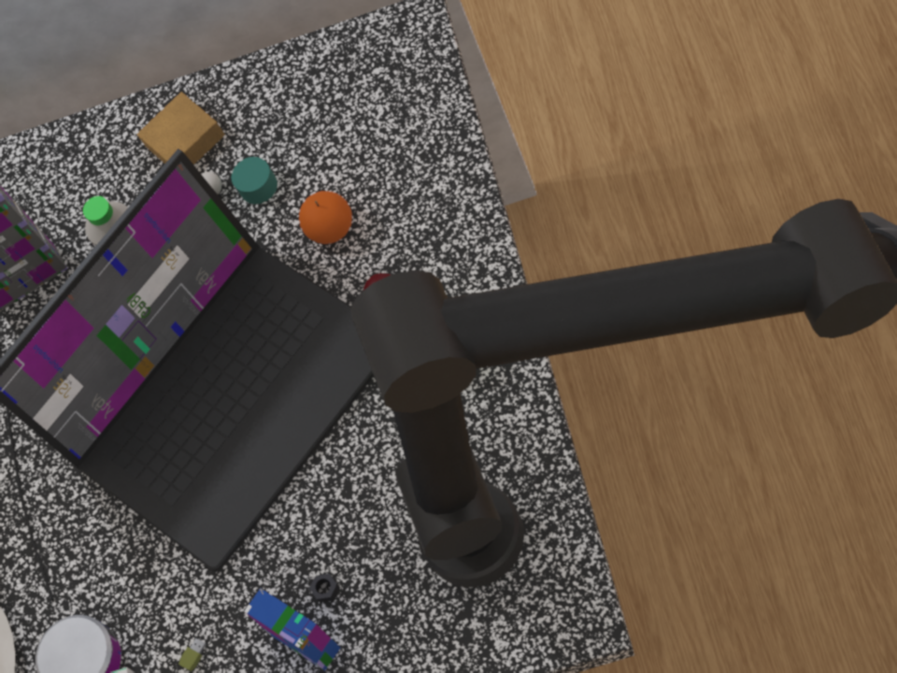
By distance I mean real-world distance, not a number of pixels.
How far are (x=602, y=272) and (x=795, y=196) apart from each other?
123.3 centimetres

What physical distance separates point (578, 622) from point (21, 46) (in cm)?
98.1

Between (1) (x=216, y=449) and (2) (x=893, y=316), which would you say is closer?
(1) (x=216, y=449)

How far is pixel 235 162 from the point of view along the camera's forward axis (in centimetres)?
226.4

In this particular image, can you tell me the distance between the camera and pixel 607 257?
281.3cm

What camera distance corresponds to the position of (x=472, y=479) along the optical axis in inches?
71.88

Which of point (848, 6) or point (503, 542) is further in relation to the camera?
point (848, 6)

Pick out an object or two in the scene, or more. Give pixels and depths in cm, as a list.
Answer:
- cylinder (254, 180): 221.1 cm

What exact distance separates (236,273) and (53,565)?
1.250ft

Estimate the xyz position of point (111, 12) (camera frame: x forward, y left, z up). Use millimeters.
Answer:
(2302, 401, 385)

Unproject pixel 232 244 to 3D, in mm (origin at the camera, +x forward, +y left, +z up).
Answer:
(2156, 241, 103)

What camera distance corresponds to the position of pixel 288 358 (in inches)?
83.57

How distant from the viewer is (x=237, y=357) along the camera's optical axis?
2.14 m

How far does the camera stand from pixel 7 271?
7.229ft

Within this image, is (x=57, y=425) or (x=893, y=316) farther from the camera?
(x=893, y=316)

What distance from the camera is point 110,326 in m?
2.07

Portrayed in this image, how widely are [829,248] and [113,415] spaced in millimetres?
879

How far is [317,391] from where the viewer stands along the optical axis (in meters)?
2.10
